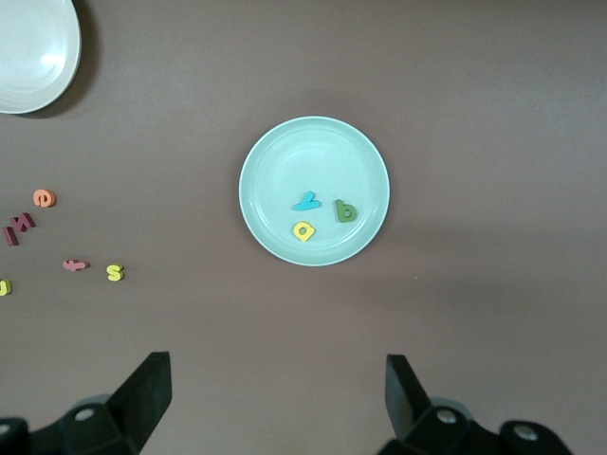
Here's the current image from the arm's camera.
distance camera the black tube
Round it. no black tube visible
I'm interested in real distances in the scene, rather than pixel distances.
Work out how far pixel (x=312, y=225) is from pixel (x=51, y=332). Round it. approximately 45 cm
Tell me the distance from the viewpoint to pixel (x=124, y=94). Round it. approximately 49 cm
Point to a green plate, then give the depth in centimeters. (x=313, y=151), 49 cm
